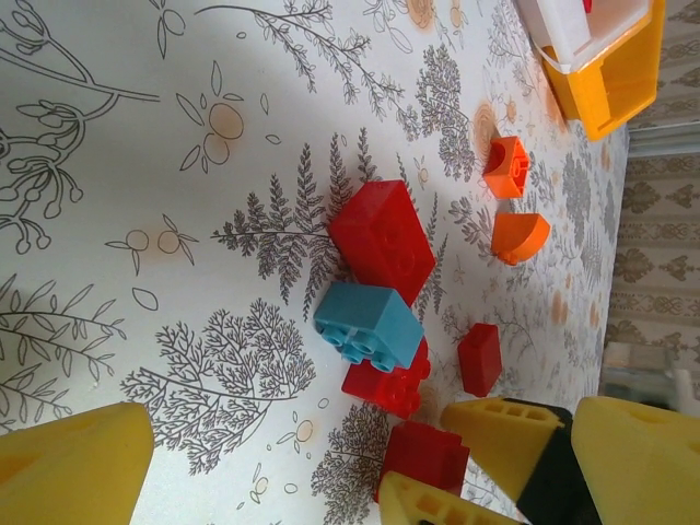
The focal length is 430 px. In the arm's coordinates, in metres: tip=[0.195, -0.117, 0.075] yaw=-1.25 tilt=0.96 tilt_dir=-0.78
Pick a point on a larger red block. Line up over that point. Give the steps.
Larger red block: pixel (429, 454)
Spot straight below the gripper: (198, 364)
Gap right in the image ≈ 0.108 m
Gap up in the image ≈ -0.069 m
Image right, in the arm's axes = (cos(yaw), sin(yaw)) = (cos(-1.25), sin(-1.25)) = (0.315, -0.949)
Image up, in the arm's axes = (-sin(yaw), cos(yaw)) = (0.949, 0.315)
Move = gap right × image right + gap up × image up = 0.108 × (0.315, -0.949) + (-0.069) × (0.949, 0.315) = (-0.031, -0.124) m
Target = tip + move = (0.195, -0.117) + (-0.031, -0.124) = (0.164, -0.241) m
Distance to move = √((-0.031)² + (-0.124)²) = 0.128 m
Lined up to begin with (within 0.02 m)? 0.128 ≥ 0.02, so no
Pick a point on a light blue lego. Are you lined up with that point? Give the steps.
Light blue lego: pixel (365, 322)
Spot straight below the gripper: (198, 364)
Gap right in the image ≈ 0.052 m
Gap up in the image ≈ 0.008 m
Image right, in the arm's axes = (cos(yaw), sin(yaw)) = (cos(-1.25), sin(-1.25)) = (0.315, -0.949)
Image up, in the arm's axes = (-sin(yaw), cos(yaw)) = (0.949, 0.315)
Move = gap right × image right + gap up × image up = 0.052 × (0.315, -0.949) + 0.008 × (0.949, 0.315) = (0.024, -0.047) m
Target = tip + move = (0.195, -0.117) + (0.024, -0.047) = (0.219, -0.164) m
Distance to move = √(0.024² + (-0.047)²) = 0.053 m
Lined up (within 0.02 m)? 0.053 ≥ 0.02, so no
